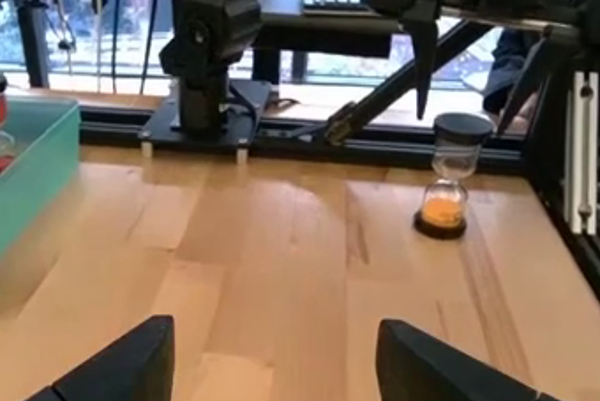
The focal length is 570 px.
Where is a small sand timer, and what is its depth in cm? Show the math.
Location: (465, 129)
Opposite edges: (440, 237), (465, 114)
Size in the image = √((465 - 440)² + (237 - 114)²) = 126 px
Physical size ≈ 10.6 cm
Depth = focal length · physical size / size in the image = 570 · 10.6 / 126 = 48.0 cm
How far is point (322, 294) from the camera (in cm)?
43.5
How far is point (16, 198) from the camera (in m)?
0.490
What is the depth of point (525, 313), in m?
0.419
